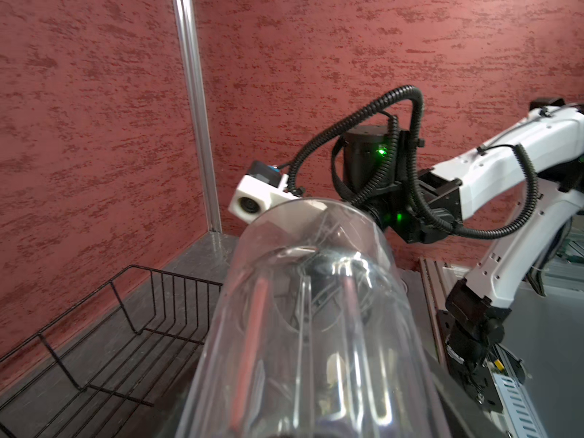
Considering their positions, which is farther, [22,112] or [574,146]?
[22,112]

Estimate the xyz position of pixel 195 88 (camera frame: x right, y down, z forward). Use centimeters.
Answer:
(-28.4, -36.2, 75.5)

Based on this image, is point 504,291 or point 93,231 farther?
point 93,231

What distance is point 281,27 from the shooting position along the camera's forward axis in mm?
636

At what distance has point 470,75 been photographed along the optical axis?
1.764 feet

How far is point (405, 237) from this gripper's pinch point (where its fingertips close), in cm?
21.5

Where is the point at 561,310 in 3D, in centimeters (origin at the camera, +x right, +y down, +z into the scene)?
(66.6, 21.3, 55.1)

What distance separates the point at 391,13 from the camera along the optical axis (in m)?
0.547

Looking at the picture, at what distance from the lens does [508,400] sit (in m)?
0.390

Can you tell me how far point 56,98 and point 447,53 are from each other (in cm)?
79.4

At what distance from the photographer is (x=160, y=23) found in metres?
0.640

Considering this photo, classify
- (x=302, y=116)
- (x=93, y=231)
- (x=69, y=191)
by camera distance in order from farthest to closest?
1. (x=302, y=116)
2. (x=93, y=231)
3. (x=69, y=191)

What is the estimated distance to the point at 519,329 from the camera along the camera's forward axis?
51.2 cm

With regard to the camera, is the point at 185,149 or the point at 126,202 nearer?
the point at 126,202

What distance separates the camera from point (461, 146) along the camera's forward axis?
1.958 ft

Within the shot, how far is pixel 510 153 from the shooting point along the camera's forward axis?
10.53 inches

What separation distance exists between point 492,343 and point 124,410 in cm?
61.0

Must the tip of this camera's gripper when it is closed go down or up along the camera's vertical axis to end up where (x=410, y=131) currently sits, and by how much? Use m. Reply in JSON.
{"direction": "up", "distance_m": 0.128}

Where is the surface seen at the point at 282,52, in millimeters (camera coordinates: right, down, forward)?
(-23, -416, 658)

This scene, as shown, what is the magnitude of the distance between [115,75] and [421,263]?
0.891 meters

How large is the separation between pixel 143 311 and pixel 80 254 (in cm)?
16.8

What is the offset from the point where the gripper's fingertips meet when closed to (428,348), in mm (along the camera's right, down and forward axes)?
(273, 200, 387)

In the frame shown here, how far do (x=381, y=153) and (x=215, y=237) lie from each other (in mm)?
730

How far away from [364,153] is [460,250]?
65.8 centimetres

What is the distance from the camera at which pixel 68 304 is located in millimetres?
543

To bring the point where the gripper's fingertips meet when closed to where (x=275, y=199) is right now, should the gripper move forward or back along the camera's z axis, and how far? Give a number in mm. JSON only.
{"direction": "forward", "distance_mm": 125}

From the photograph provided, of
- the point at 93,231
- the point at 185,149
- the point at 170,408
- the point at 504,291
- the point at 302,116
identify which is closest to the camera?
the point at 170,408
